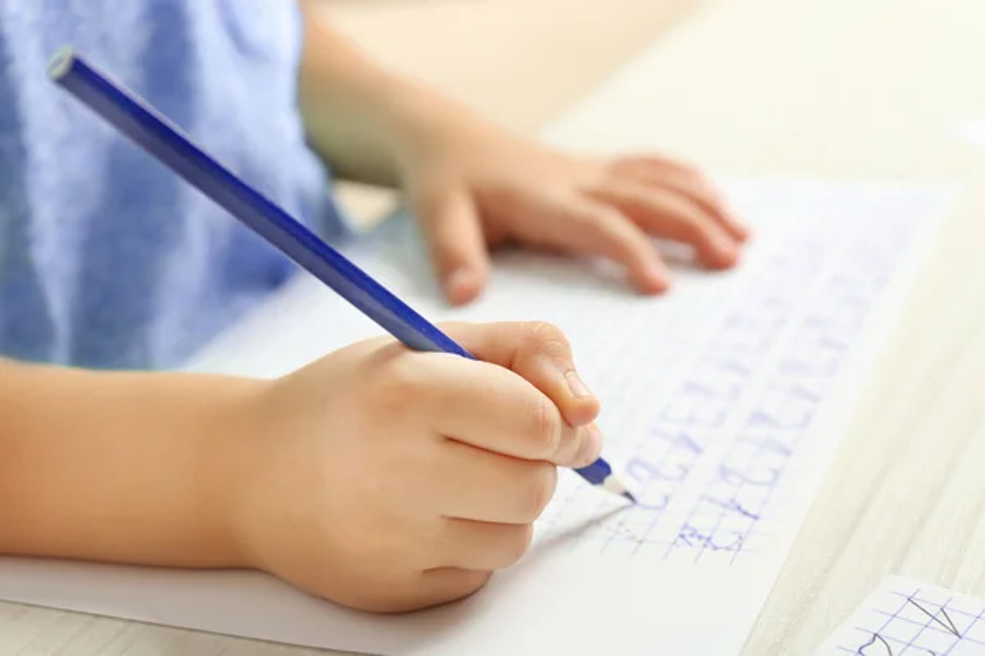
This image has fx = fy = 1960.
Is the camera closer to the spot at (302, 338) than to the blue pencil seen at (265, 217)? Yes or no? No
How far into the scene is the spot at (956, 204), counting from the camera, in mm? Roughly 617 mm
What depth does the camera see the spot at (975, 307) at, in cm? Roughly 53.7 cm
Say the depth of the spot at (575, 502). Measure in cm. Roughly 47.3 cm
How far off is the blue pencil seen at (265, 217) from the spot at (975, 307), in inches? Roughly 8.6 in
